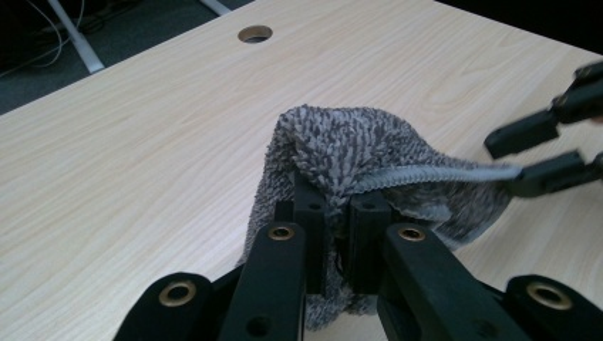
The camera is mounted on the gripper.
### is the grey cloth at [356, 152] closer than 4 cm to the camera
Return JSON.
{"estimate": false}

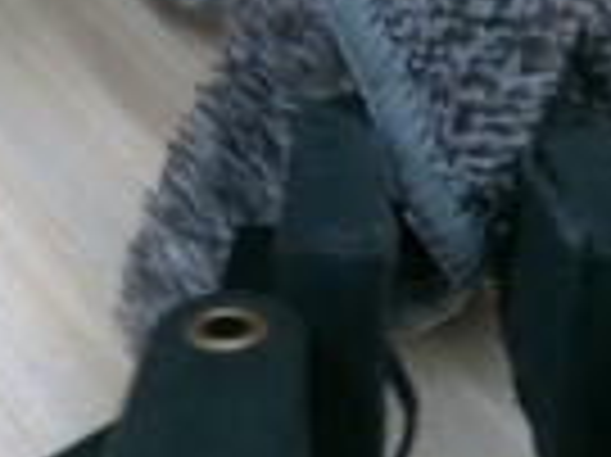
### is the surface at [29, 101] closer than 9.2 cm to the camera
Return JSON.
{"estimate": false}

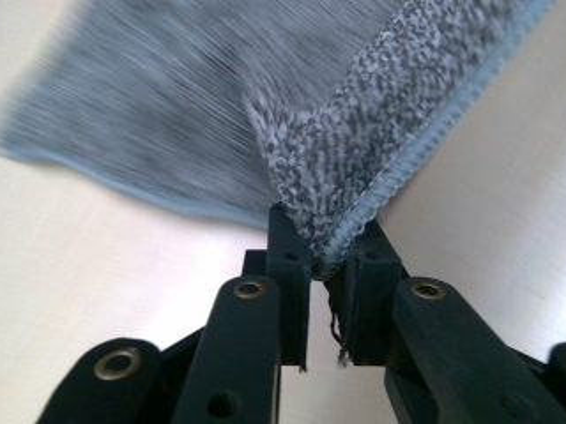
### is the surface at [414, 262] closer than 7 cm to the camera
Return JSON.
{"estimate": false}

